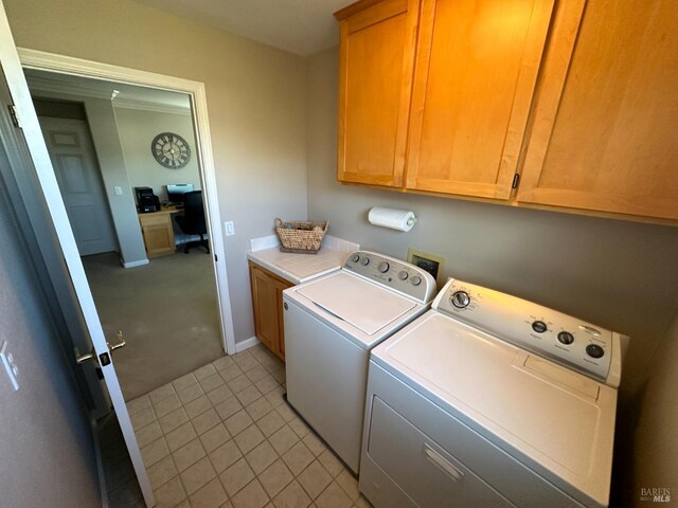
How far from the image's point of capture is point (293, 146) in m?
2.19

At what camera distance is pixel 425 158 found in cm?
121

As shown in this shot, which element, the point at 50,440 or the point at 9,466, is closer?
the point at 9,466

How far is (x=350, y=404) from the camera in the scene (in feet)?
4.19

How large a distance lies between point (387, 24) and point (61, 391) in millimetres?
2072

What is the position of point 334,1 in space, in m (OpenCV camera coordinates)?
(-0.02, -1.24, 1.31)

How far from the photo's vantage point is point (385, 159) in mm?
1374

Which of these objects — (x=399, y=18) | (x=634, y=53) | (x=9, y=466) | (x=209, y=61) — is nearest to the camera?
(x=9, y=466)

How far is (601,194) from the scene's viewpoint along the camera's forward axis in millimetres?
831

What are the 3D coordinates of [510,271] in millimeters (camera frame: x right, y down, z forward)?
(836, 85, 1302)

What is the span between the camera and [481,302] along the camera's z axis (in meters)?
1.20

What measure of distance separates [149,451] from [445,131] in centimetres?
228

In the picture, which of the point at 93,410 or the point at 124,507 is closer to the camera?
the point at 124,507

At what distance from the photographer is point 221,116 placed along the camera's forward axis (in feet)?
5.85

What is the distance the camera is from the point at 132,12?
135 centimetres

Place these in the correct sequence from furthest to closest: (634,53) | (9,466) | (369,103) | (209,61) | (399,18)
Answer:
1. (209,61)
2. (369,103)
3. (399,18)
4. (634,53)
5. (9,466)

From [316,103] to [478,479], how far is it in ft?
7.68

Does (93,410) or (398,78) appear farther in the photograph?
(93,410)

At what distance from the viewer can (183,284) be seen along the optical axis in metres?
3.54

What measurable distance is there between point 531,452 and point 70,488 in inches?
55.2

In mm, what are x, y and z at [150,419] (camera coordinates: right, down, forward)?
(-1199, 1057, 1698)

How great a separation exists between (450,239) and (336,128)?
1183 millimetres

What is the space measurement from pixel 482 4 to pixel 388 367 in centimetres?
135
